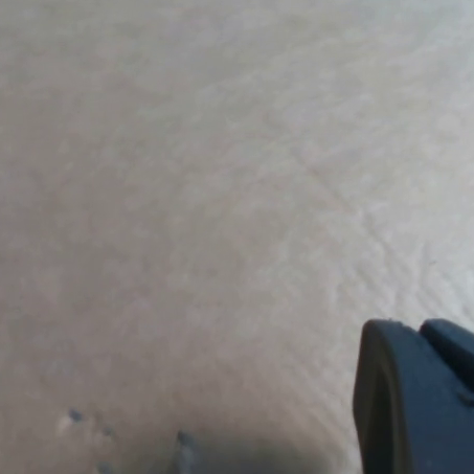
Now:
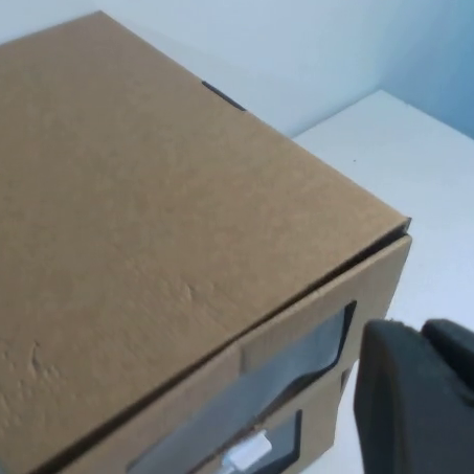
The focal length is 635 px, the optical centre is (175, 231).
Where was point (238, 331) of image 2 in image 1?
out of view
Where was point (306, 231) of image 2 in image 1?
out of view
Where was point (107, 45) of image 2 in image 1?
out of view
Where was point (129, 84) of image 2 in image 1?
out of view
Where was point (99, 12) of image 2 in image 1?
out of view
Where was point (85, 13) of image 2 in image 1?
out of view
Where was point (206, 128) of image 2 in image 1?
out of view
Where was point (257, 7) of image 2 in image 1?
out of view
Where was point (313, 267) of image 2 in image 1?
out of view
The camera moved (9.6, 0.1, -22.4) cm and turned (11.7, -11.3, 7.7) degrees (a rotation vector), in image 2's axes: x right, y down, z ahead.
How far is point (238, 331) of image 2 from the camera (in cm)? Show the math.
Same point in image 1: out of view, so can't triangulate
Depth by eye ≈ 32.8 cm
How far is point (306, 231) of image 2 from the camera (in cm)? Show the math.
Same point in image 1: out of view, so can't triangulate
Depth by eye ≈ 37.7 cm
